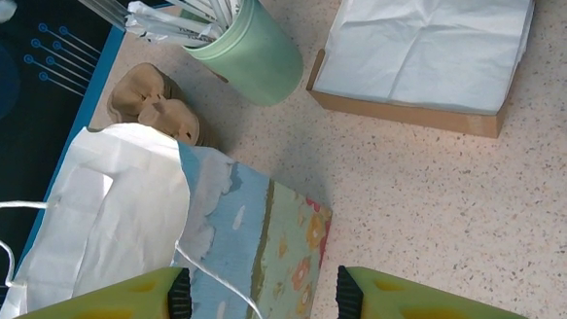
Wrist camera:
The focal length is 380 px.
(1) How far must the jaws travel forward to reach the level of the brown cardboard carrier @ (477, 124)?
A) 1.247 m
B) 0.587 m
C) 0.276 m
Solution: C)
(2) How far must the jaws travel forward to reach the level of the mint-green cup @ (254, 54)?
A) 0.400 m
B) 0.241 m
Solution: A)
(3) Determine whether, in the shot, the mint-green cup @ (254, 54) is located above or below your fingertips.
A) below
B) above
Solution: B)
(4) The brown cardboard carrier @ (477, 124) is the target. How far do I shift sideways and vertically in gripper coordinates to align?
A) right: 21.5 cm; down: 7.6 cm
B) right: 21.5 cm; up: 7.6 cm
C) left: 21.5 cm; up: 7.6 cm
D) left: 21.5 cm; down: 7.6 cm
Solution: A)
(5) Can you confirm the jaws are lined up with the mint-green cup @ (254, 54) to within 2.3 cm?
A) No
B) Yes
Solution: A)
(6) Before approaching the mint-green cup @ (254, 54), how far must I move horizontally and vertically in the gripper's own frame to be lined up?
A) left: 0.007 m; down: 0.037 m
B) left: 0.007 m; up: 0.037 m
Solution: A)
